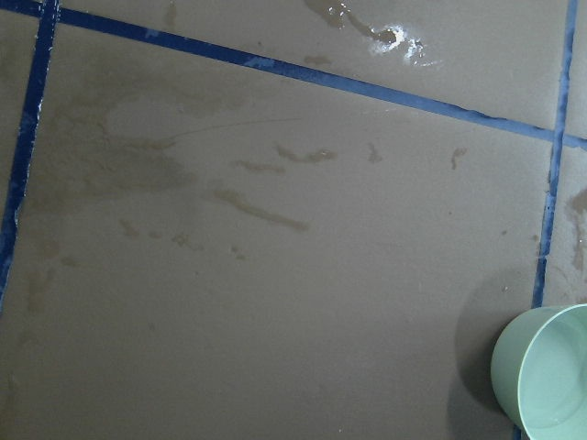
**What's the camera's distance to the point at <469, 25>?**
34.3 cm.

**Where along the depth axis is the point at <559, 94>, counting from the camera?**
36.4 cm.

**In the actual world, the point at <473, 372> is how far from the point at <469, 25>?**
28.1 cm.

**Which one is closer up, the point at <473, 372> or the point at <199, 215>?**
The point at <199, 215>.

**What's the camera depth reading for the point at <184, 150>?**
29.2 cm.

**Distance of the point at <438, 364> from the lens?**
33.7 cm.

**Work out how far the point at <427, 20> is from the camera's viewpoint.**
33.5 cm.

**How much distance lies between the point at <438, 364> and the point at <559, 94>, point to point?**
25.0 cm.

